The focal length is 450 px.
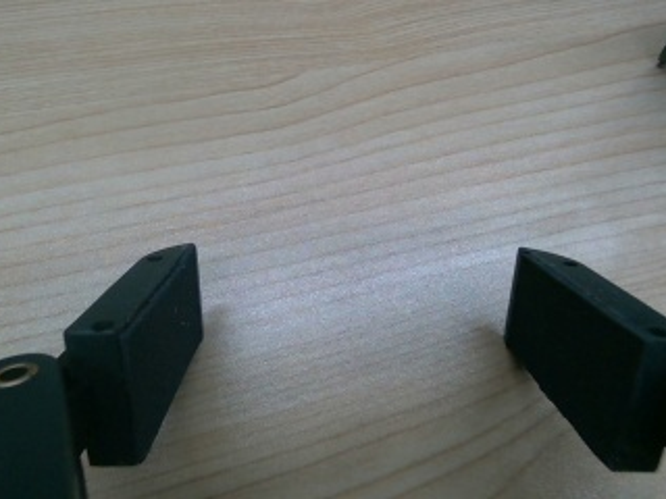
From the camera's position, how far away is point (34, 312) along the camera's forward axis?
0.341 ft

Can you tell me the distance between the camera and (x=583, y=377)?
73 millimetres

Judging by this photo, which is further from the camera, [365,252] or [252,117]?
[252,117]

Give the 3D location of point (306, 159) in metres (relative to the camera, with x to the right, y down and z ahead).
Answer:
(-0.008, -0.026, 0.131)

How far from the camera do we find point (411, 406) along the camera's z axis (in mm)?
99

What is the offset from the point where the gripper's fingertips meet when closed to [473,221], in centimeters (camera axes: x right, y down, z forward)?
(3.3, -1.5, 0.9)

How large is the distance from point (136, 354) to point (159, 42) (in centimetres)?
12.7

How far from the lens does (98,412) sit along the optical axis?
6.3 centimetres

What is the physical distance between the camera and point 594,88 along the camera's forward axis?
0.494 ft

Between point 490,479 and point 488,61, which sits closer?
point 490,479

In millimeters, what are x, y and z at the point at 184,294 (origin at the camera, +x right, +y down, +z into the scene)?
(-28, 8, 82)

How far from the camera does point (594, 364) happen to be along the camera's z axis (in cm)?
7.1

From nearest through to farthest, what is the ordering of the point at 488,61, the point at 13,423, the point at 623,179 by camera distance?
the point at 13,423 → the point at 623,179 → the point at 488,61

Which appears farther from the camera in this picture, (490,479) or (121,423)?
(490,479)

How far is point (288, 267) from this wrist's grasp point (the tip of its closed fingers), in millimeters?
16

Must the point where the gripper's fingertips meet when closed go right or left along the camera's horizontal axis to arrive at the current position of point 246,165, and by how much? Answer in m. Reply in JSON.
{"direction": "left", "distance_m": 0.029}

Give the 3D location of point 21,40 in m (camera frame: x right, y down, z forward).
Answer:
(-0.107, -0.072, 0.149)

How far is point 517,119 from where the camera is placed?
0.142 metres

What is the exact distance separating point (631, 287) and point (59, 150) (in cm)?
16.0

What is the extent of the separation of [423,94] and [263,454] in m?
0.114

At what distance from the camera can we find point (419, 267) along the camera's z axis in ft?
0.380

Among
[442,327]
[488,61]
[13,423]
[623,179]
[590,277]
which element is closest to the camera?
[13,423]

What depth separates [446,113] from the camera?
0.142 metres

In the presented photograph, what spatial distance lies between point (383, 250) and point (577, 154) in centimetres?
6.8

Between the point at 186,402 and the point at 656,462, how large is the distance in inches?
3.32

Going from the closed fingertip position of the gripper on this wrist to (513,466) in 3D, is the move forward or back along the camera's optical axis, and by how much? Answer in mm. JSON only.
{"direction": "back", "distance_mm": 19}
